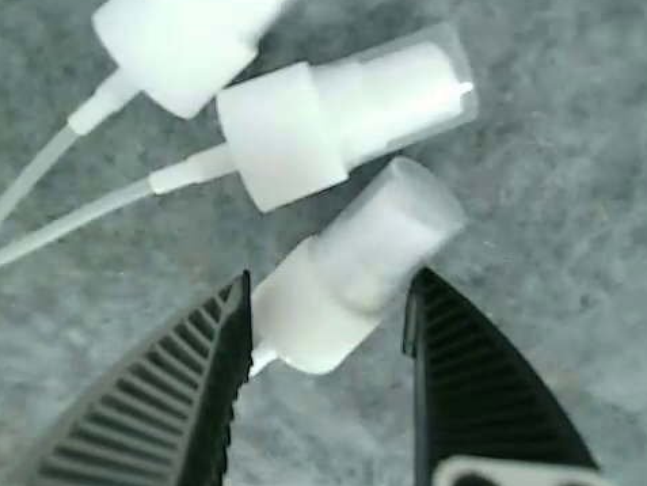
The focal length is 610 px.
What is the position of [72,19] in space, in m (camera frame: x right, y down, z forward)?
(-0.046, -0.041, 0.112)

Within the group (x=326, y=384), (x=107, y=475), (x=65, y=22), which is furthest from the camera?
(x=326, y=384)

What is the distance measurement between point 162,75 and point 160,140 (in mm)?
16

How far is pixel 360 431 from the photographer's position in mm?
158

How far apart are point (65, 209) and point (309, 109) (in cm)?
5.8

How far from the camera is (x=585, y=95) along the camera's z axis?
120 millimetres

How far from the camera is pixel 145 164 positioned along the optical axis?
12.5 cm

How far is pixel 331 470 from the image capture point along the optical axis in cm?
16.5

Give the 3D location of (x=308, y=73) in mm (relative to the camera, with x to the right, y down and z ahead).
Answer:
(-3, -31, 111)

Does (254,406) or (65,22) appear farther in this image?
(254,406)

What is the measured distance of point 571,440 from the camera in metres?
0.088

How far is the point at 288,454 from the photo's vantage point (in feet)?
0.529

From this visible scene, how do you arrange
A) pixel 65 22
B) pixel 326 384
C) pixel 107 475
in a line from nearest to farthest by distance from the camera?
pixel 107 475
pixel 65 22
pixel 326 384

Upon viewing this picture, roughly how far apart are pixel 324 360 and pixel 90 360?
0.060 m

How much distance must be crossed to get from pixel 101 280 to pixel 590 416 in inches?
4.92

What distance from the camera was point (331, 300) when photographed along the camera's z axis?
0.406 feet

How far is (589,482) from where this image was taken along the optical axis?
3.08 inches

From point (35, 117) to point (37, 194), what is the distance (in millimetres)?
17

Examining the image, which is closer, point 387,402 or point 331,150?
point 331,150

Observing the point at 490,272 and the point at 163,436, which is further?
the point at 490,272

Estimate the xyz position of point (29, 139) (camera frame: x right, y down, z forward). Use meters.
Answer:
(-0.059, -0.021, 0.123)

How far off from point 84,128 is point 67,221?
0.022 metres

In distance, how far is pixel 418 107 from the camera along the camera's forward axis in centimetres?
11.4
